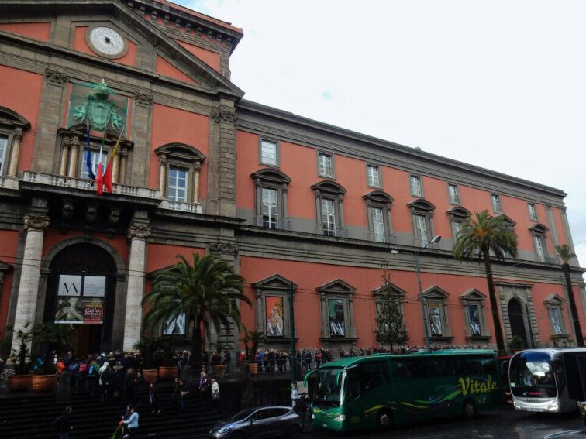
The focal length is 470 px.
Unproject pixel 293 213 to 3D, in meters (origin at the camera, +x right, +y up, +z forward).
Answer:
(0.03, 0.41, 31.37)

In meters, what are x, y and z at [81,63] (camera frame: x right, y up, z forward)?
(-11.59, 8.56, 25.83)

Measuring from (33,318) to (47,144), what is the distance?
8816mm

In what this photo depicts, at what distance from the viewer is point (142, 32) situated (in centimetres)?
2819

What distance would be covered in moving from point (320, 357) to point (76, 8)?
23800mm

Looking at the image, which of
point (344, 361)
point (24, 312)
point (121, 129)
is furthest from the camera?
point (121, 129)

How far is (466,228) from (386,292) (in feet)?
30.6

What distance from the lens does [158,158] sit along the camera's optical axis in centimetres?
2682

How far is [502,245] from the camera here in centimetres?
3301

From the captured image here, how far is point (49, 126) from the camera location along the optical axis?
24.1 metres

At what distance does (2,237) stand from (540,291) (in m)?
41.8

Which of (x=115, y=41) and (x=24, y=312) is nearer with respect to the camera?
(x=24, y=312)

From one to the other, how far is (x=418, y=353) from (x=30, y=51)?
24.1m

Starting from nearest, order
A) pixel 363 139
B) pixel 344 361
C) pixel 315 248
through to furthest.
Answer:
1. pixel 344 361
2. pixel 315 248
3. pixel 363 139

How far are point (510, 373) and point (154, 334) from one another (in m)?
16.2

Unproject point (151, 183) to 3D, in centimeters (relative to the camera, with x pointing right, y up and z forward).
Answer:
(-781, 201, 2609)

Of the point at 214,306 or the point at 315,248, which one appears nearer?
the point at 214,306

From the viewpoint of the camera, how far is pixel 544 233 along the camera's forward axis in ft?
153

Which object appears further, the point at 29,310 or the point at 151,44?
the point at 151,44

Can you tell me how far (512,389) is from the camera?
1870 centimetres

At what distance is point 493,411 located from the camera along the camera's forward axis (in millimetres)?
21111

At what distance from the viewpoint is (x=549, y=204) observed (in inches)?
1926

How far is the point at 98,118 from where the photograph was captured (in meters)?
25.4
